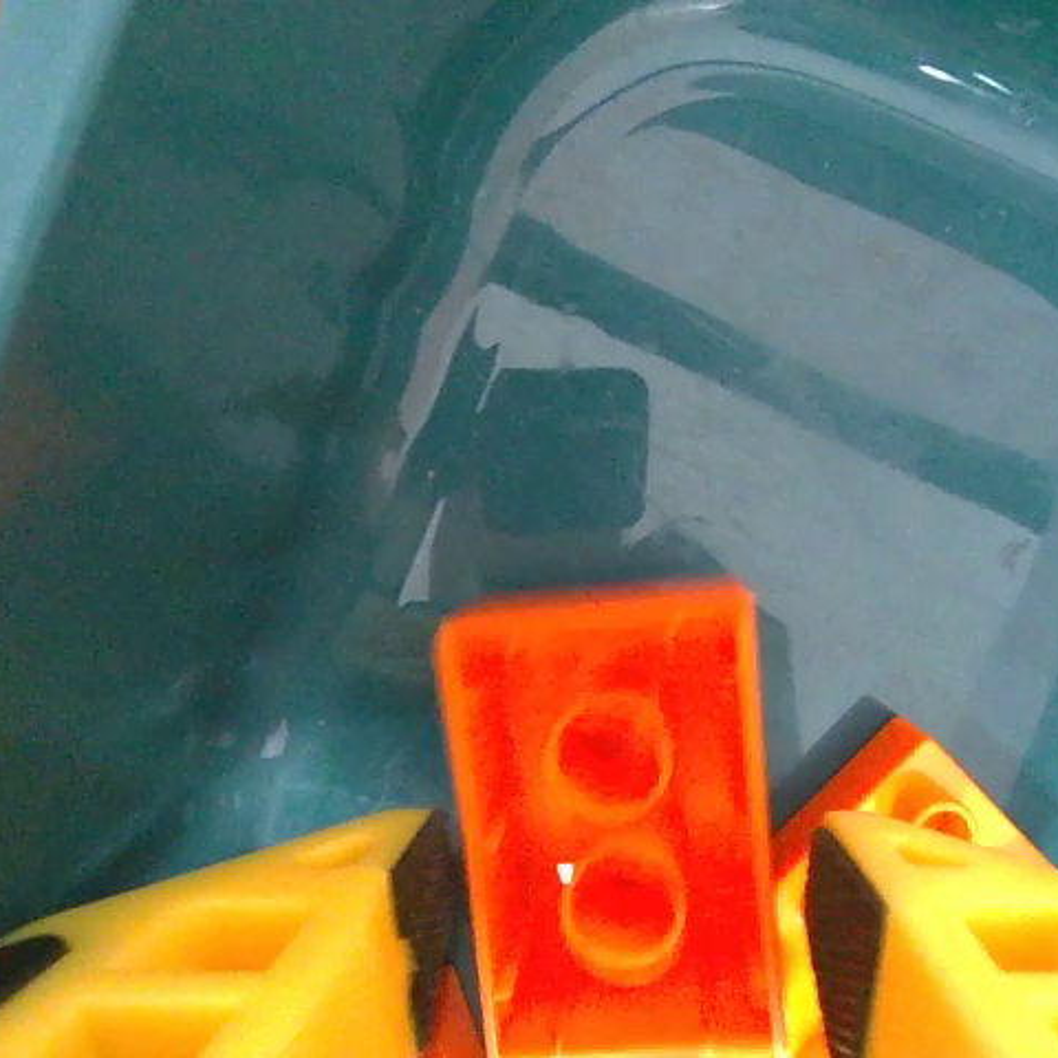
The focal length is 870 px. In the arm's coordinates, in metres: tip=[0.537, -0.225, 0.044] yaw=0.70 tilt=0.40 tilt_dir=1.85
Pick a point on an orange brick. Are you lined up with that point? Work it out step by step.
Orange brick: pixel (607, 794)
Spot straight below the gripper: (628, 851)
Error right in the picture ≈ -0.002 m
Error up in the picture ≈ 0.008 m
Picture right, in the arm's axes = (cos(yaw), sin(yaw)) = (cos(0.70), sin(0.70)) = (0.765, 0.644)
Picture up, in the arm's axes = (-sin(yaw), cos(yaw)) = (-0.644, 0.765)
Move = error right * picture right + error up * picture up = -0.002 * (0.765, 0.644) + 0.008 * (-0.644, 0.765) = (-0.007, 0.005) m
New position = tip + move = (0.537, -0.225) + (-0.007, 0.005) = (0.530, -0.220) m
Length of the move = sqrt((-0.007)^2 + 0.005^2) = 0.009 m
Lined up (within 0.02 m)? 0.009 < 0.02, so yes
